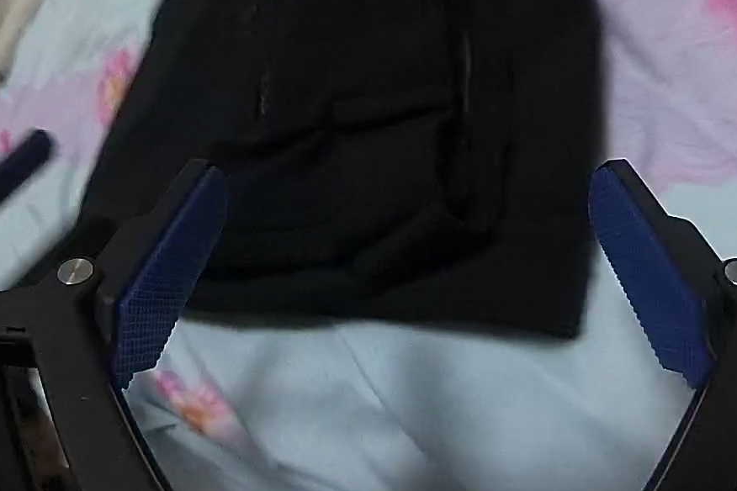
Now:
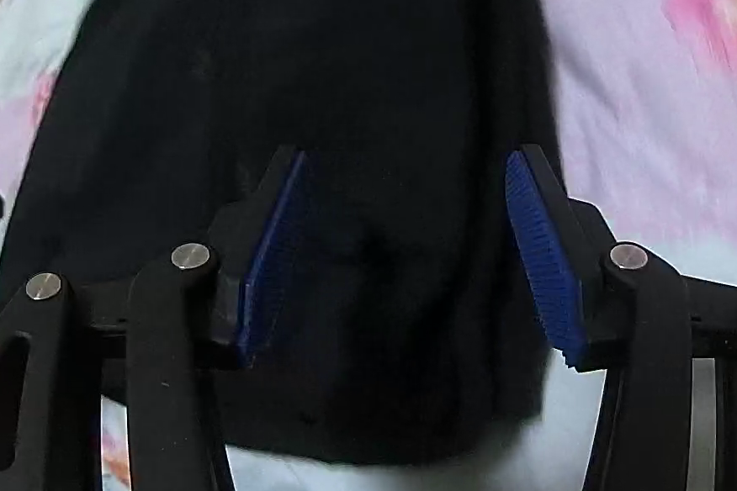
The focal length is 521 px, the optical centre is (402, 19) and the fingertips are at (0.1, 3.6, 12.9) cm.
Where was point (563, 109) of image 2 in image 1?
[617, 78]
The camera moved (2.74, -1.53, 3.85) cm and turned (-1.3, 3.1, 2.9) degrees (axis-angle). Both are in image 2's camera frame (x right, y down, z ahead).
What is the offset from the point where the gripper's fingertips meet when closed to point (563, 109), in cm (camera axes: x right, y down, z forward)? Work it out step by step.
Same point in image 1: (617, 78)
Lens distortion: small
Corrected for the turn = (617, 78) rotated by (1.3, -3.1, -2.9) degrees = (587, 55)
Parallax in y = 55 - 109 = -54 px
Pixels from centre = 55 - 19 = 36 px
Depth = (focal length * move down - pixels from centre * move ahead) / parallax = (521 * (-1.53) - 36 * 3.85) / (-54) = (-797.13 - 138.6) / (-54) = -935.73 / (-54) = 17.3 cm
Right of the camera ~ 5.6 cm
Down from the camera ~ 3.1 cm
Offset = (right, down, depth) - fingertips = (5.6, 3.1, 17.3) - (0.1, 3.6, 12.9) = (5.5, -0.5, 4.4) cm
If I closed now, would that point be between the fingertips? no
